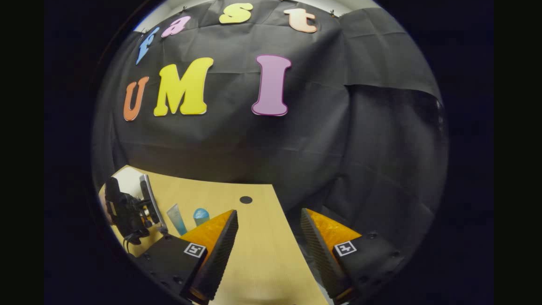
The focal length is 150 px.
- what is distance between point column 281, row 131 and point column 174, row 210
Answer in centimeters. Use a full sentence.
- The distance separating point column 281, row 131 and point column 174, row 210 is roughly 61.5 centimeters.
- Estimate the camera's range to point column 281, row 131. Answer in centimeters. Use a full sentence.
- Looking through the camera, point column 281, row 131 is about 76.9 centimeters away.
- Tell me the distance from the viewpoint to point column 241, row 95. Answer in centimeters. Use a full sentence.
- The camera sees point column 241, row 95 at a depth of 66.8 centimeters.
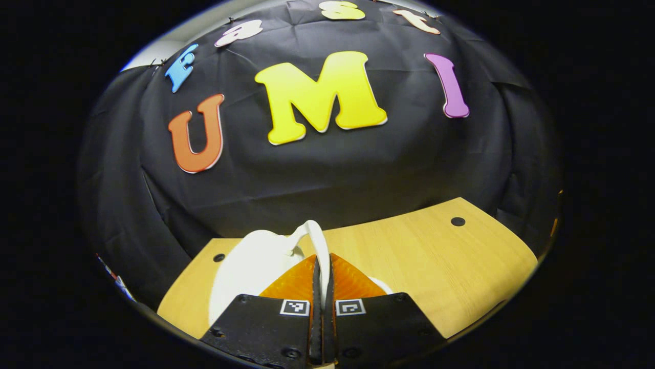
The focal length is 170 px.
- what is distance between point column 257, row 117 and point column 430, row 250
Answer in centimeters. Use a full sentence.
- The distance separating point column 257, row 117 and point column 430, row 250 is roughly 61.4 centimeters.
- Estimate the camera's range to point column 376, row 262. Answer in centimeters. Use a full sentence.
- Looking through the camera, point column 376, row 262 is about 33.9 centimeters away.
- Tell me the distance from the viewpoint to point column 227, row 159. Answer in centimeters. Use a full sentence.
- The camera sees point column 227, row 159 at a depth of 42.5 centimeters.
